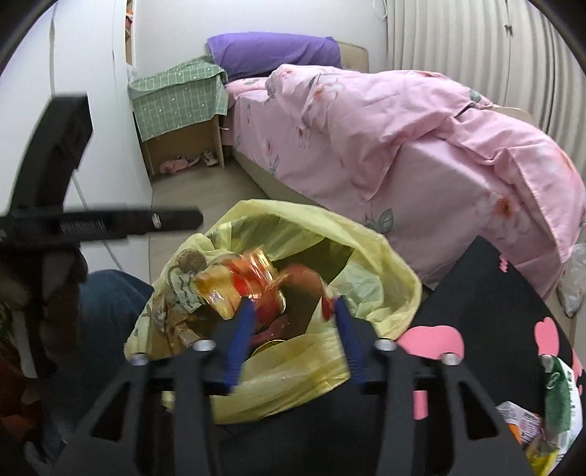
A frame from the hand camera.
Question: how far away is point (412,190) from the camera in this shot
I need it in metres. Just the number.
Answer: 0.387

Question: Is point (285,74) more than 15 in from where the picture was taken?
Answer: yes

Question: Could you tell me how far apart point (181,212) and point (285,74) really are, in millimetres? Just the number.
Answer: 710

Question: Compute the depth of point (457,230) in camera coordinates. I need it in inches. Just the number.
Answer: 12.7

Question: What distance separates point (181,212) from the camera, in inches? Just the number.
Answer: 5.6

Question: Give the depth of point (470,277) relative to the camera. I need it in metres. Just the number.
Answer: 0.192

